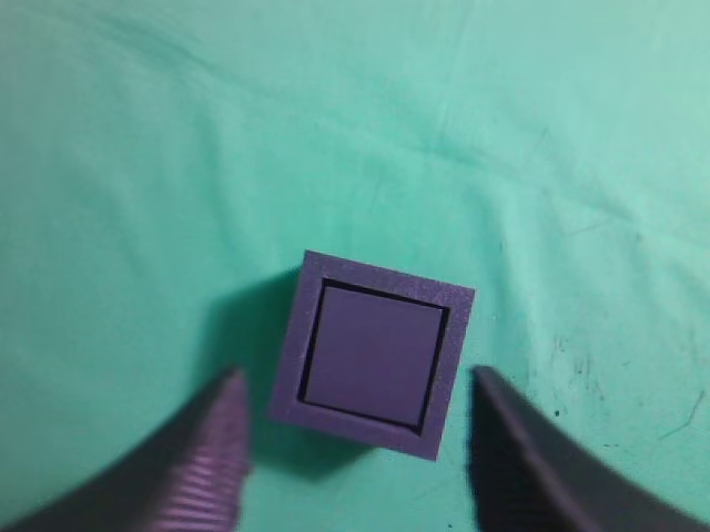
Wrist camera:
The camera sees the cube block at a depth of 245 mm.
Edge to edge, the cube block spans 77 mm.
